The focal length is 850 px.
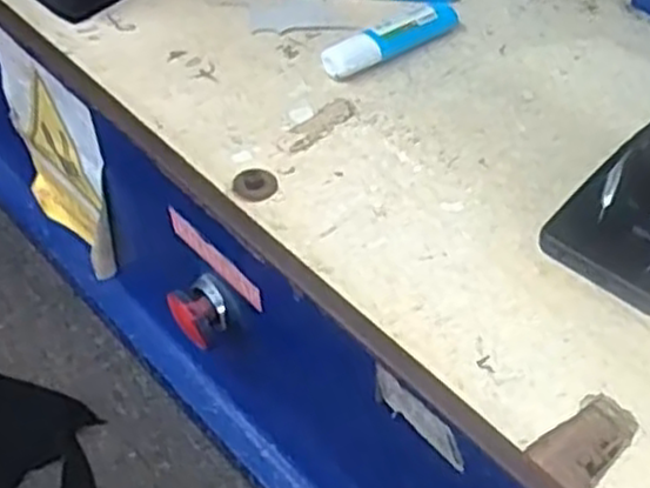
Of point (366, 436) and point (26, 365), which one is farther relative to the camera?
point (26, 365)

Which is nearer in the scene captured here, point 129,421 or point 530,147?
point 530,147

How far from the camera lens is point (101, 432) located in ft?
2.259

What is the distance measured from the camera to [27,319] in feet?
2.486

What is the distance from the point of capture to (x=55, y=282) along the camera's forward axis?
0.775 meters

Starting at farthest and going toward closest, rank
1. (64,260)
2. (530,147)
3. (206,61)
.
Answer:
(64,260) > (206,61) > (530,147)

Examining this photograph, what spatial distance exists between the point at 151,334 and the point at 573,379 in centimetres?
34.0

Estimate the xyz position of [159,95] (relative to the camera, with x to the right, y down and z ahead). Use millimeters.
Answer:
(-96, -86, 508)

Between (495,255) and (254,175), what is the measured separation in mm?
136

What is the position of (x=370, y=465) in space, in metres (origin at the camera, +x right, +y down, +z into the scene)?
(0.028, 0.134, 0.515)

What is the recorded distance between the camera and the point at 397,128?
19.54 inches

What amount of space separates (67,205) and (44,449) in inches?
7.50

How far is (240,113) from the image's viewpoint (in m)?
0.501

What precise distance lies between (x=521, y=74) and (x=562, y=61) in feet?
0.107

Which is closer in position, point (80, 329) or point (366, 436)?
point (366, 436)

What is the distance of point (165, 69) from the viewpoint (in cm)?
52.8

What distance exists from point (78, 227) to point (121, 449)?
0.176 metres

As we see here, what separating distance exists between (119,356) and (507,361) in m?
0.433

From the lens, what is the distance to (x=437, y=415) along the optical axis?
0.359 metres

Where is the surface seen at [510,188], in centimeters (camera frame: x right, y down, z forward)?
(10.2, -3.0, 46.1)

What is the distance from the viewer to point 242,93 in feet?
1.689

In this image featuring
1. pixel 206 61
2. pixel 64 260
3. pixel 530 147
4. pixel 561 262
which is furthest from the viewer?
pixel 64 260

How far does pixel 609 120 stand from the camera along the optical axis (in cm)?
49.7
